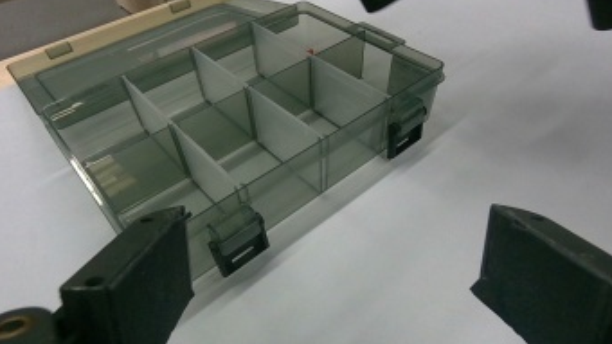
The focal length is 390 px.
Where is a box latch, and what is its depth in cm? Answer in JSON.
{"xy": [238, 242], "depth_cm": 17.5}
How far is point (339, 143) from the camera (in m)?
0.20
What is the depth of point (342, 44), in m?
0.25
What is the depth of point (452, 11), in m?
0.37
